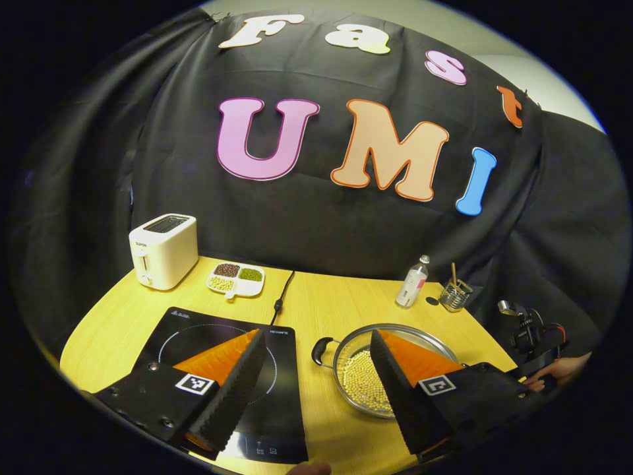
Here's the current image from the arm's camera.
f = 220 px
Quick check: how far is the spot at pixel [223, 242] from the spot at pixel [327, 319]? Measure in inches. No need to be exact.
18 in
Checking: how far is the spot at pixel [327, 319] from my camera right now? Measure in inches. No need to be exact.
19 in
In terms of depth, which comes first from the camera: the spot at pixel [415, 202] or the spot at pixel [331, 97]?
The spot at pixel [331, 97]
